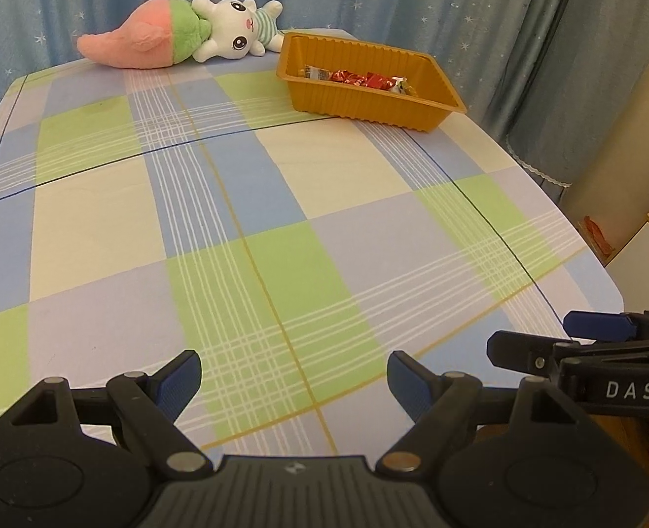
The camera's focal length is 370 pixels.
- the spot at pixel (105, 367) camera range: 9.9 in
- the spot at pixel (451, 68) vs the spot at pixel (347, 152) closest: the spot at pixel (347, 152)
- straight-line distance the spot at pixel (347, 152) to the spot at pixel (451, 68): 43.5 in
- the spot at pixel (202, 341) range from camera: 11.2 in
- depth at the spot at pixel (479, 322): 13.5 in
